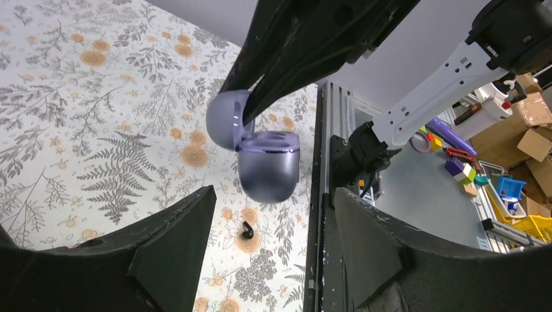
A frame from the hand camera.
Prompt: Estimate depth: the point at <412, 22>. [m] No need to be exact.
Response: 0.66 metres

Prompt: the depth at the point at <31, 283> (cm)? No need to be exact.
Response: 4 centimetres

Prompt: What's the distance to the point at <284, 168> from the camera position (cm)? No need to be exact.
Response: 12 centimetres

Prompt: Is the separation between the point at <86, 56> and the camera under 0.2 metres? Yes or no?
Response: no

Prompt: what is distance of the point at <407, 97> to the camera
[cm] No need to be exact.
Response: 45 centimetres

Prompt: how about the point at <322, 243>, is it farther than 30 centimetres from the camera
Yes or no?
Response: yes

